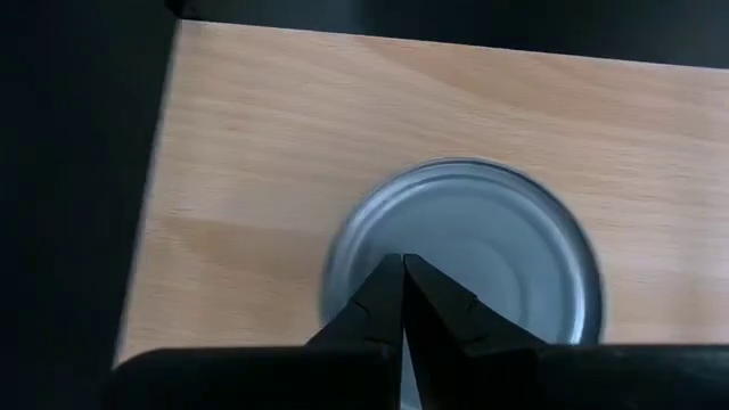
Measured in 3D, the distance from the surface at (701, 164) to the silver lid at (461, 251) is 4.0 in.
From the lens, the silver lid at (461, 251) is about 5.4 in away.
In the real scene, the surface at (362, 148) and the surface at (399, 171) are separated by 0.7 in, point to point.
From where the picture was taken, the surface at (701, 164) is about 5.7 in away.
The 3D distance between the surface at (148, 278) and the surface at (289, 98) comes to 3.6 in.
